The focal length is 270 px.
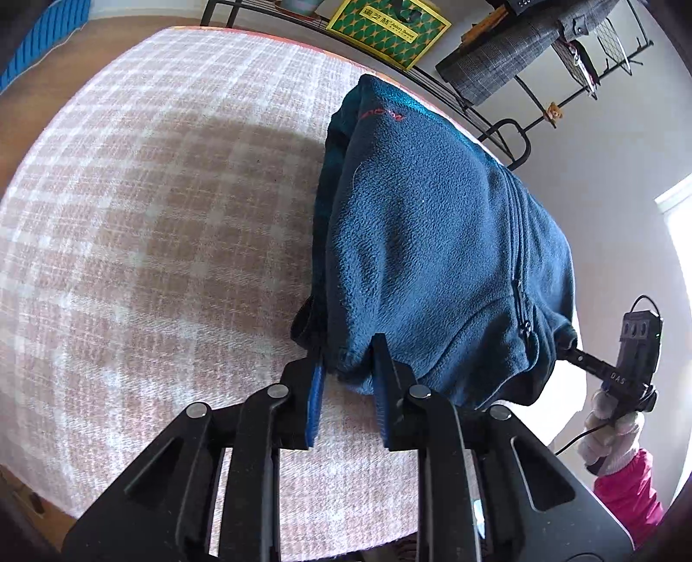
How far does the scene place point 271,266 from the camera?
176 mm

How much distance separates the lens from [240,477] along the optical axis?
0.143ft

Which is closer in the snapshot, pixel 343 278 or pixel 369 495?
pixel 343 278

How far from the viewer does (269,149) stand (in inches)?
8.33

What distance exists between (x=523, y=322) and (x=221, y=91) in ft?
1.147

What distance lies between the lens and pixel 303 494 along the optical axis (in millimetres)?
127

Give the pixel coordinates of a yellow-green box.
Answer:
(389, 26)

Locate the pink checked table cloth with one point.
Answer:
(151,241)

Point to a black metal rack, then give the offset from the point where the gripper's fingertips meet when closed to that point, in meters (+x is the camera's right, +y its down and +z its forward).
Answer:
(530, 91), offset (0.803, -0.830, 0.624)

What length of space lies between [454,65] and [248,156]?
2.900ft

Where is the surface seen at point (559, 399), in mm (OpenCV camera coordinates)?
(389, 231, 329)

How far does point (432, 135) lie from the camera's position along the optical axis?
0.476 ft

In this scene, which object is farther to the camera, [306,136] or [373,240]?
[306,136]

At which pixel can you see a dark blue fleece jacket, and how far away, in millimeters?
[432,241], 136 millimeters

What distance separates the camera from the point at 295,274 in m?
0.181

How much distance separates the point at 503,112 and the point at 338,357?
5.719 feet

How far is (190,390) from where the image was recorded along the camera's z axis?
0.406 ft

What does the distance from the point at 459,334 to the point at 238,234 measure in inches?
6.16

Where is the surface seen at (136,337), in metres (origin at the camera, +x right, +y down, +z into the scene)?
(-0.125, 0.038, 0.119)

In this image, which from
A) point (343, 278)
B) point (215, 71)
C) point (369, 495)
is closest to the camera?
point (343, 278)

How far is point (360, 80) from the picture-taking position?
158mm
